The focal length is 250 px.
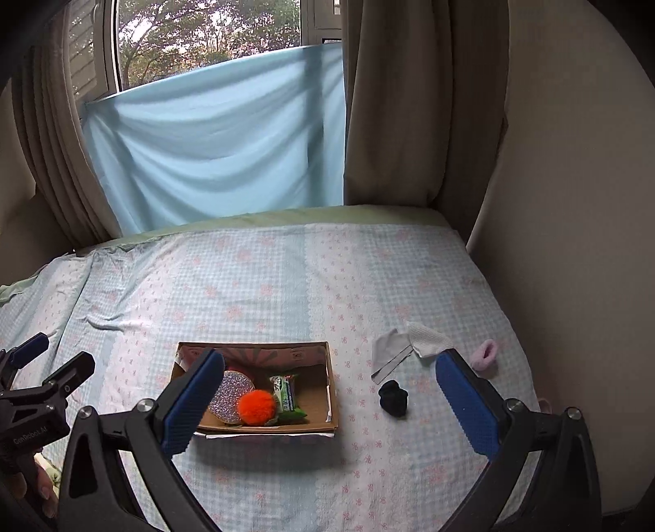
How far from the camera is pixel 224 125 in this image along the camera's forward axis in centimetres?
80.6

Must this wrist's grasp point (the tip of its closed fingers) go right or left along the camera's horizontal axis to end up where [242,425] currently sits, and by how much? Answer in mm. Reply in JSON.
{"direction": "left", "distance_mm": 163}

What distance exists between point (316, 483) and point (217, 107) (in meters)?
1.188

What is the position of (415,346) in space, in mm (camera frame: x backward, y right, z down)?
(-514, 192, 150)

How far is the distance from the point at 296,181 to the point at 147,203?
771 mm

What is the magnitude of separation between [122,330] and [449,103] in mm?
1241

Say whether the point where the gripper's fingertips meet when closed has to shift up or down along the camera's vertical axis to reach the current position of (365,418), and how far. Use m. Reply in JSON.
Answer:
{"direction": "down", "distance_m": 0.235}

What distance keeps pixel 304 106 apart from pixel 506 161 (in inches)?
30.22

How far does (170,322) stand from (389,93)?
925 mm

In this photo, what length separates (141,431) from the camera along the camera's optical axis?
5.2cm

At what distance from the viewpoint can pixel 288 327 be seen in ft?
1.894

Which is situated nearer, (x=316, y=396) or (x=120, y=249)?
(x=316, y=396)

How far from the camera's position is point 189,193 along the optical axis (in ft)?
3.262

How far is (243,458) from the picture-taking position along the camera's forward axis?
37.4cm

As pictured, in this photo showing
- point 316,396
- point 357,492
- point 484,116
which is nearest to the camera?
point 357,492

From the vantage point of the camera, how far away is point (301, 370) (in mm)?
500

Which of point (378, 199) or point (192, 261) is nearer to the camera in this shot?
point (192, 261)

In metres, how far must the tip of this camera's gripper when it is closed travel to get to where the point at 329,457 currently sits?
0.388

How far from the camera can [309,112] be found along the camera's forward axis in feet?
2.701

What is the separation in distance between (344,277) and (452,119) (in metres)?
0.653

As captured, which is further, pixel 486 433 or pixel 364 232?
pixel 364 232

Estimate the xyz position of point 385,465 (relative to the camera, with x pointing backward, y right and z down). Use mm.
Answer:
(-362, 108, 347)

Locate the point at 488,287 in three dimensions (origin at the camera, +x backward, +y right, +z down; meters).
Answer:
(-0.624, 0.470, 0.025)

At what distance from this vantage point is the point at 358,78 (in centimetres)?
57.3

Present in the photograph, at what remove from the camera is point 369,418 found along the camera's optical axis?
1.418 ft

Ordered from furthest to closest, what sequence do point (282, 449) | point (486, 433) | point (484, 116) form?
point (484, 116)
point (282, 449)
point (486, 433)

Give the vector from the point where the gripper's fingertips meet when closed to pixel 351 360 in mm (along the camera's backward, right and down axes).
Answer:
(-390, 51, 140)
